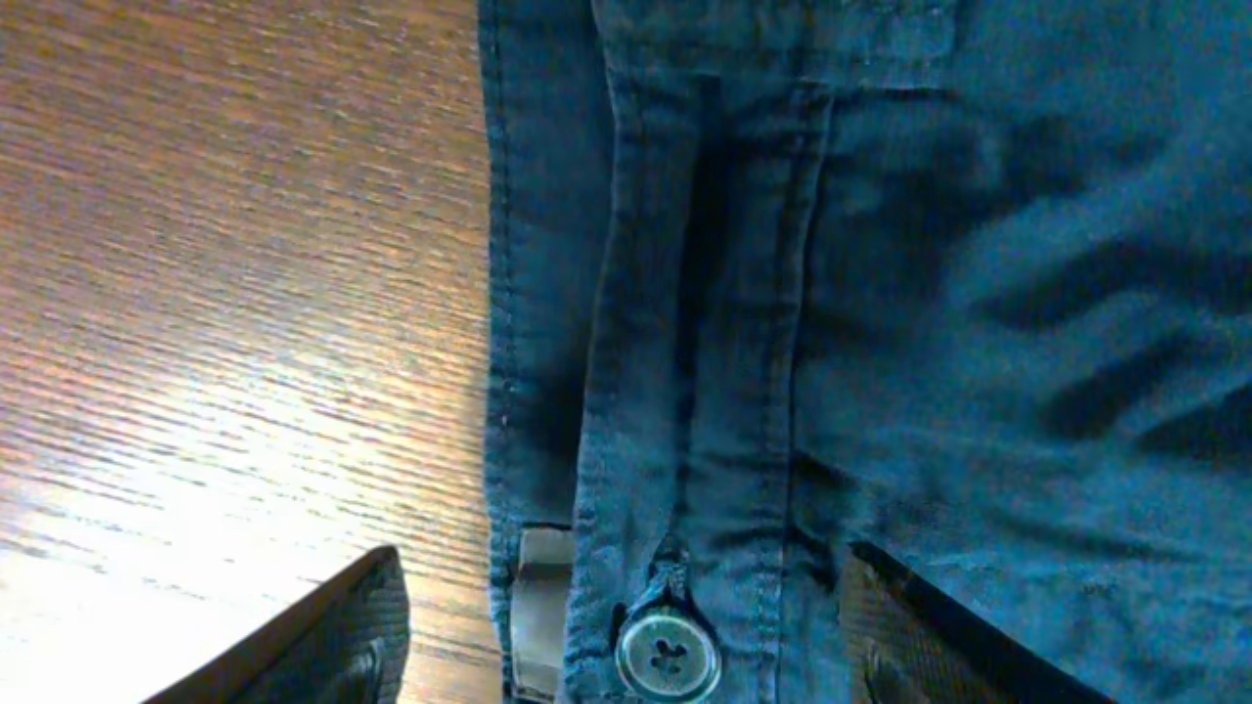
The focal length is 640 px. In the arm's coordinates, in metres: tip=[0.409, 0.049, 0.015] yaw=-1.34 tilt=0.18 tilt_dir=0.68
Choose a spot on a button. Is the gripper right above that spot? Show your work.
Button: at (666, 652)
Spot straight below the gripper: (629, 530)
Error right in the picture ≈ 0.007 m
Error up in the picture ≈ -0.023 m
Picture right, in the arm's axes = (cos(yaw), sin(yaw)) = (cos(-1.34), sin(-1.34)) = (0.229, -0.973)
Picture up, in the arm's axes = (-sin(yaw), cos(yaw)) = (0.973, 0.229)
Move = error right · picture right + error up · picture up = 0.007 · (0.229, -0.973) + (-0.023) · (0.973, 0.229) = (-0.021, -0.012) m
Goal = tip + move = (0.409, 0.049) + (-0.021, -0.012) = (0.388, 0.037) m
Distance to move = √((-0.021)² + (-0.012)²) = 0.024 m
Lined up (within 0.02 m)? 0.024 ≥ 0.02, so no
